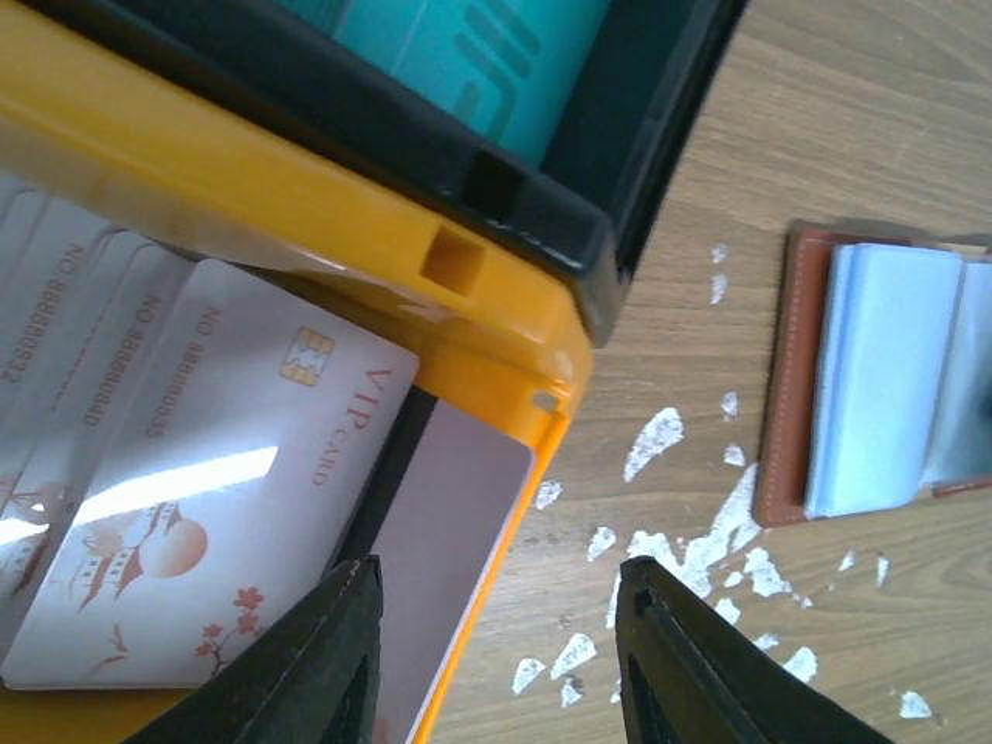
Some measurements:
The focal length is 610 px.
Splitting the photo down the middle, which half would be wrong to throw away if the white credit card at x=36, y=518 is needed, left or right?
Answer:
left
Hit the white credit card at x=36, y=518 sideways toward the farthest side edge of the frame. Which way is that, left or right?
Answer:
right
The white VIP card at x=214, y=512 would vanish from the frame earliest under a pan in which direction, left or right?
Answer:
right
